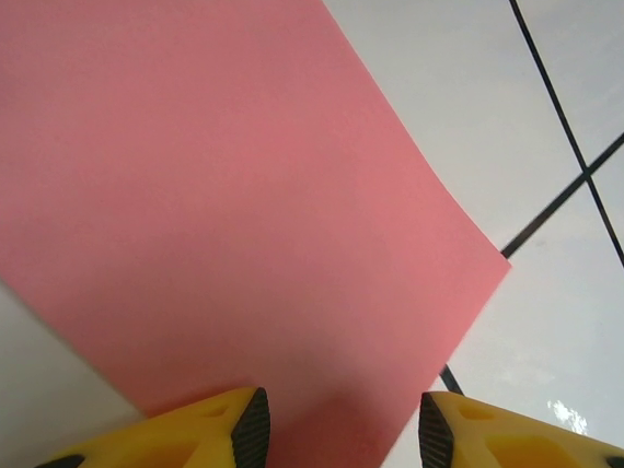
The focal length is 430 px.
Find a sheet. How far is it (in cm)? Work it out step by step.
Position in the image: (209, 207)
Endpoints: (77, 354), (352, 49)
Size in the image = sqrt((352 - 77)^2 + (354 - 49)^2) = 411 px
Actual size: about 9.7 cm
Depth = focal length * actual size / size in the image = 430 * 9.7 / 411 = 10.1 cm
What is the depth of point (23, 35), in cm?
8.0
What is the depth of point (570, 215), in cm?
15.9
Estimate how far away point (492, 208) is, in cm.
13.8
